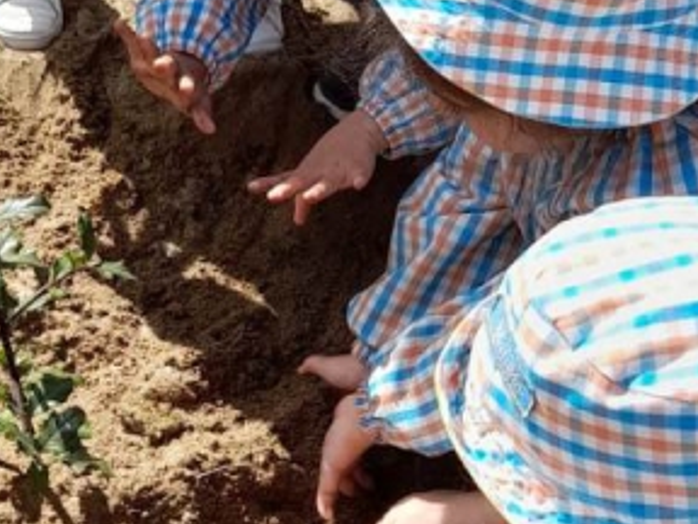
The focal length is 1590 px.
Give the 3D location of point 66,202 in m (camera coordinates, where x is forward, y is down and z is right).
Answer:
(3.07, -0.12, -0.55)

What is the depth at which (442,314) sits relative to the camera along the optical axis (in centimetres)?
252

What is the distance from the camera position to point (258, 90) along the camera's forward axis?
10.5 ft

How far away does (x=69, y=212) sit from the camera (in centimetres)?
305

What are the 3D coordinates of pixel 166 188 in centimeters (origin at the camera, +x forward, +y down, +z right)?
(310, -15, -36)

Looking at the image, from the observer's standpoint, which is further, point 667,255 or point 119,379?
point 119,379

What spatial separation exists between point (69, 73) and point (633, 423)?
1.89 metres

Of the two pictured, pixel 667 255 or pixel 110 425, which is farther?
pixel 110 425

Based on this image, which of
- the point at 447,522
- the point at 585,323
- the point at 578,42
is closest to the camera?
the point at 585,323

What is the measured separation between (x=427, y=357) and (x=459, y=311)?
0.33 feet

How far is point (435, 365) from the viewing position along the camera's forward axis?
2.34m

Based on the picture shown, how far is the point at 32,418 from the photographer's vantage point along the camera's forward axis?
2.69 meters

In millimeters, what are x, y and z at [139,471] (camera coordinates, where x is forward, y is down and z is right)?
(2690, 358, -356)

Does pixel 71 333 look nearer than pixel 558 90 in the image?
No

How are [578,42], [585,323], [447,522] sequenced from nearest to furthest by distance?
[585,323], [578,42], [447,522]

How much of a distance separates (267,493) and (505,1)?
102cm

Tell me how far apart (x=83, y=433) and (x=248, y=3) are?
2.87 ft

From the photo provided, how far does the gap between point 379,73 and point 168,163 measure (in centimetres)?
55

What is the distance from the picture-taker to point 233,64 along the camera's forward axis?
10.0 feet

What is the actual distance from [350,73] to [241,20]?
0.92ft

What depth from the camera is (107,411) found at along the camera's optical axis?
2.79m

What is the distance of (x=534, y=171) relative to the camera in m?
2.46

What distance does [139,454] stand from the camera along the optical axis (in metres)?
2.72
